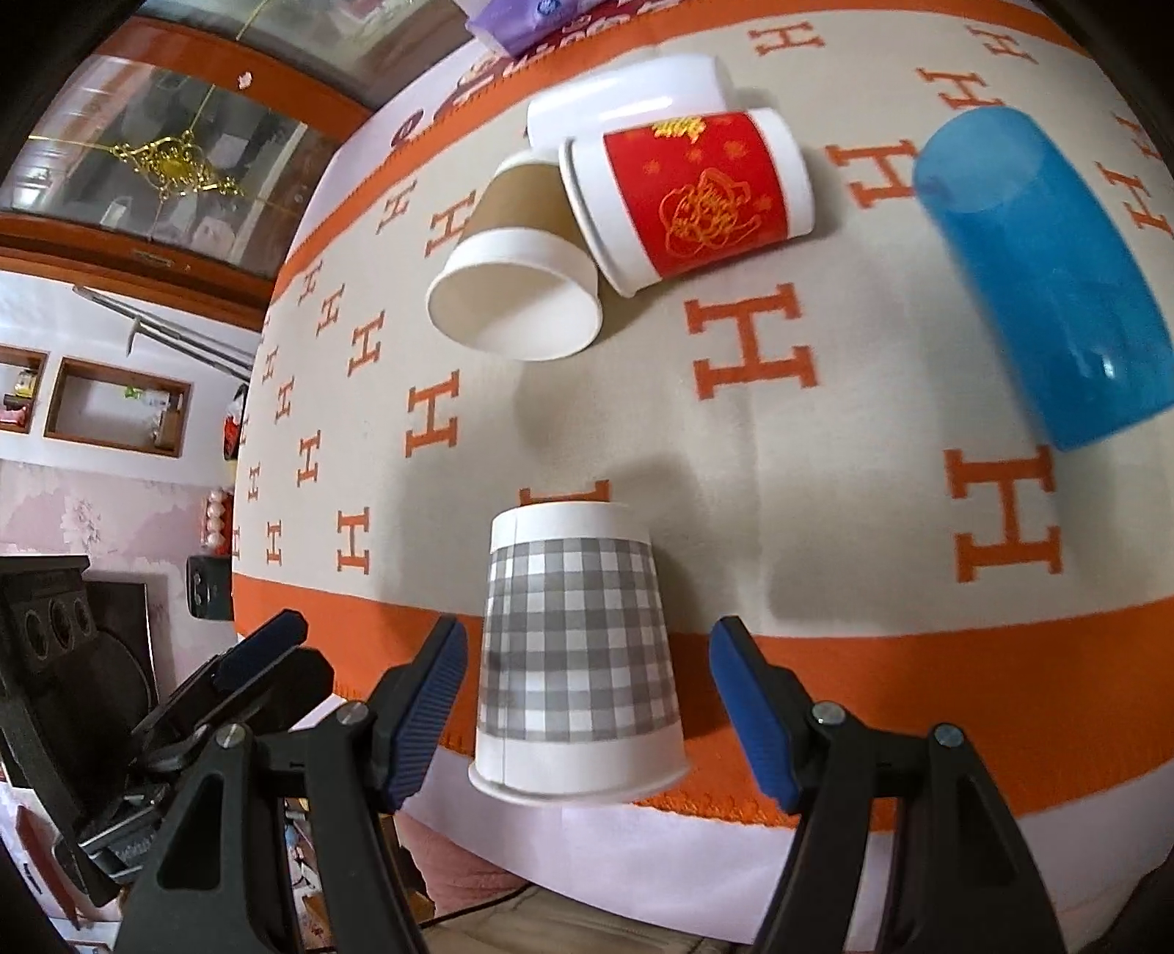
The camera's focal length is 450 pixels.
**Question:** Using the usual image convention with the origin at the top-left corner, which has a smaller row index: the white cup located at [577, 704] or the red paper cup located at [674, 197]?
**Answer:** the red paper cup

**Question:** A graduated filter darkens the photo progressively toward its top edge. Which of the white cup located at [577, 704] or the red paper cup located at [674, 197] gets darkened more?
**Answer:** the red paper cup

